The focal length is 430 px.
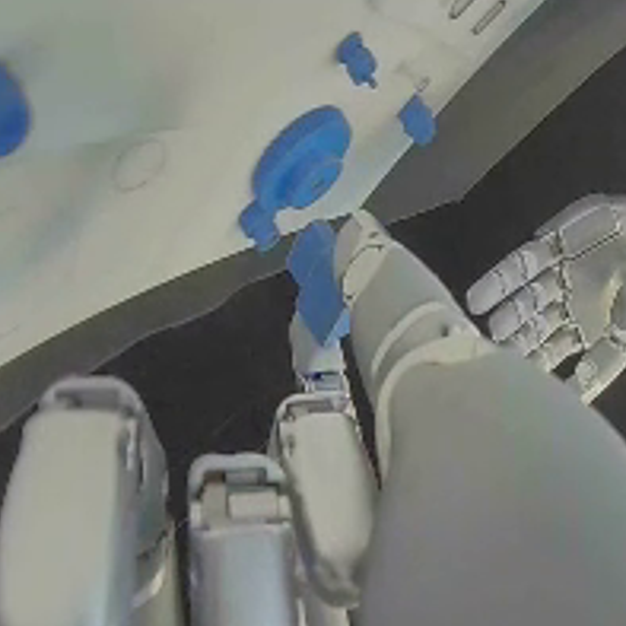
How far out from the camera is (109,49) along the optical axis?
3.99 inches

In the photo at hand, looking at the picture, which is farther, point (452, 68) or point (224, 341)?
point (224, 341)

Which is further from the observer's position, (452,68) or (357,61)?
(452,68)

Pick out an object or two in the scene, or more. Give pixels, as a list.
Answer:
- small blue peg (316, 268)

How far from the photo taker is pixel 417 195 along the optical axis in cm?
54.5

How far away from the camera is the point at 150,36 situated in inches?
4.25

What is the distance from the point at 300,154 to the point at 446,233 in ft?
2.555

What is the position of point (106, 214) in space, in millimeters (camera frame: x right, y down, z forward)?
(-86, -34, 171)

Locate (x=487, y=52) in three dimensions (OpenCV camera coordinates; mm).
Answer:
(117, -158, 280)

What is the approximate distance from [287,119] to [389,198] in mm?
272

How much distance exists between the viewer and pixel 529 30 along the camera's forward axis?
28.5cm

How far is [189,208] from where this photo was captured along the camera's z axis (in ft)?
0.703

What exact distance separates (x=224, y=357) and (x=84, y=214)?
28.27 inches

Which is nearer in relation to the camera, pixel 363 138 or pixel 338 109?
pixel 338 109

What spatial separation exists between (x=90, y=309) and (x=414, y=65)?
0.690 ft

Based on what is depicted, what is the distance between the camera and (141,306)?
0.853ft

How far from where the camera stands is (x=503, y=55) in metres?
0.305

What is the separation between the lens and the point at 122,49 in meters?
0.104
